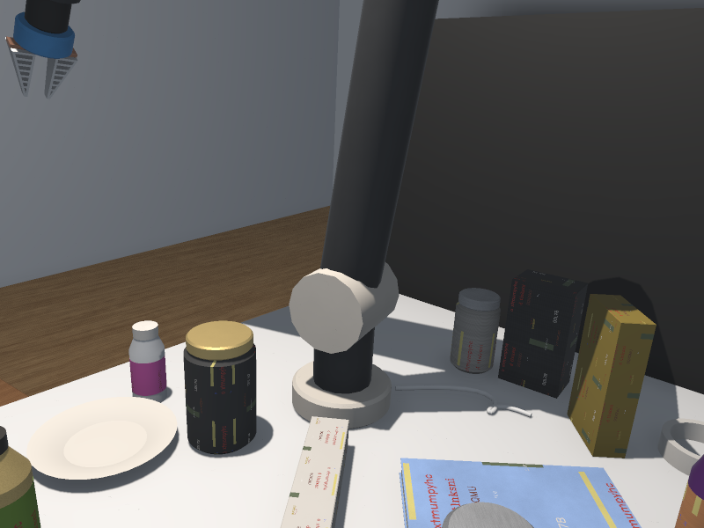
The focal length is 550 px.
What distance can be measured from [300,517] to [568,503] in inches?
10.30

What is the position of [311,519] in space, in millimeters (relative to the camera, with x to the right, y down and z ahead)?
(-35, 222, 482)

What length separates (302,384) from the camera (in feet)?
2.298

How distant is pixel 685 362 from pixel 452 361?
0.333 metres

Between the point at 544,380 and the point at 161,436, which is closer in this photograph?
the point at 161,436

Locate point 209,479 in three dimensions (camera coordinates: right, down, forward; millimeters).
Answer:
(-149, 224, 577)

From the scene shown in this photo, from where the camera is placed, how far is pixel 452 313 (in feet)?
3.404

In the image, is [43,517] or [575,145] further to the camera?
[575,145]

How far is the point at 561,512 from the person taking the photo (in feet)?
1.732

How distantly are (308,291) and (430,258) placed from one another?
46.1 centimetres

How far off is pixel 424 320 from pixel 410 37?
56.4 cm

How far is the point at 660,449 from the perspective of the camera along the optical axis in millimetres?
657

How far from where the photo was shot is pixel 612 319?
2.013 ft

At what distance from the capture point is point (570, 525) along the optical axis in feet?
1.680

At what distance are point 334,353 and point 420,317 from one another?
376mm

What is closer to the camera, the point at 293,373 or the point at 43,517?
the point at 43,517

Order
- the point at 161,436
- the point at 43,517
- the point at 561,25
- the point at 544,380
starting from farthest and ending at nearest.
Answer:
1. the point at 561,25
2. the point at 544,380
3. the point at 161,436
4. the point at 43,517

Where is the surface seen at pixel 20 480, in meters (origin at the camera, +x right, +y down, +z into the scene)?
(-0.263, 0.172, 0.440)

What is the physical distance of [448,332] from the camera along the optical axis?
95.7 centimetres

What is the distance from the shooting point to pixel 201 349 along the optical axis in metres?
0.575

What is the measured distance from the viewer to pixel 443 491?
21.56 inches

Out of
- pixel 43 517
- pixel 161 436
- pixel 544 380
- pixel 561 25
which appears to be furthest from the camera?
pixel 561 25

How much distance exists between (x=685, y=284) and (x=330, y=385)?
520mm
